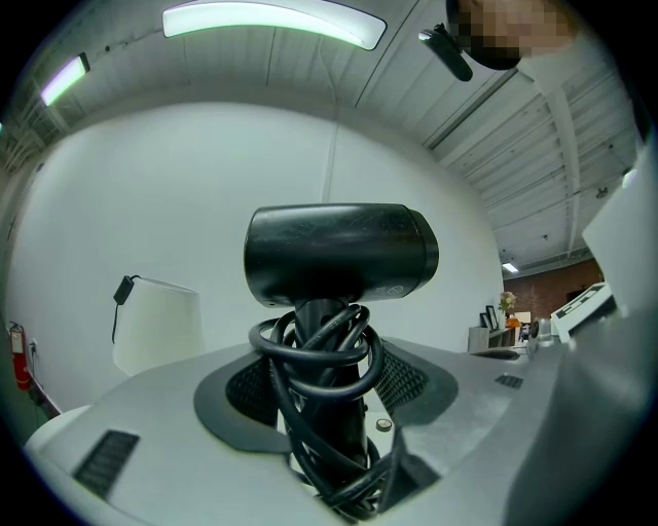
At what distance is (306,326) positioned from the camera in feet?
0.306

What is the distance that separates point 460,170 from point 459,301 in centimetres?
146.8

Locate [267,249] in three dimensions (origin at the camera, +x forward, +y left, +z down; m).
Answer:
(0.091, 0.036, -0.008)

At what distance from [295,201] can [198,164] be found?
0.456 meters

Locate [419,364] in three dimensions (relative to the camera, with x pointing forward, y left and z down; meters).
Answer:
(0.063, -0.046, 0.050)

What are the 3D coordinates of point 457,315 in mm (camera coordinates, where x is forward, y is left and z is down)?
(696, -720, 296)

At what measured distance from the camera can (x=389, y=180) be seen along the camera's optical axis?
756mm

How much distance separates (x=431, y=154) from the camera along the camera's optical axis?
1.082m

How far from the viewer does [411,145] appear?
0.993 metres

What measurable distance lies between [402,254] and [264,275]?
0.089 meters

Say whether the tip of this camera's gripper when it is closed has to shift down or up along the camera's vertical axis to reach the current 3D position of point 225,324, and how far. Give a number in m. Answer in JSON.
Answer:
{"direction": "down", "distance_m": 0.128}

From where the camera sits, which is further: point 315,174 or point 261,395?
point 315,174

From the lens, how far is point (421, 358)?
6.7 cm

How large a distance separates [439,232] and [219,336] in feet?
3.727

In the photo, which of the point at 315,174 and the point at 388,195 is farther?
the point at 388,195

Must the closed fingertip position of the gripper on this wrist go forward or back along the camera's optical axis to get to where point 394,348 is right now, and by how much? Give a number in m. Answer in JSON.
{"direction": "back", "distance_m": 0.028}

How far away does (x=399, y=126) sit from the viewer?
3.324 feet

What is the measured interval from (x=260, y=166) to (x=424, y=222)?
26.30 inches

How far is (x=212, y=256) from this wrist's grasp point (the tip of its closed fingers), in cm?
49.4

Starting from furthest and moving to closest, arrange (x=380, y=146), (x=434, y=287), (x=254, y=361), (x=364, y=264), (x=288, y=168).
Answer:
(x=380, y=146), (x=434, y=287), (x=288, y=168), (x=364, y=264), (x=254, y=361)

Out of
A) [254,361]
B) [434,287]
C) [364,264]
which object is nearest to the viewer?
[254,361]

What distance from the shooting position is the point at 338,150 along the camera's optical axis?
0.698m

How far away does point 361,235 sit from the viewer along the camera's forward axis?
95 millimetres

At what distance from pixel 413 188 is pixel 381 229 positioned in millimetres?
969

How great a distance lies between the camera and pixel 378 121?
0.940 metres

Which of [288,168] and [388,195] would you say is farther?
[388,195]

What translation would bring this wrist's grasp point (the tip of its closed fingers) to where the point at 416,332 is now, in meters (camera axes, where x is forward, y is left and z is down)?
(0.476, -0.377, 0.248)
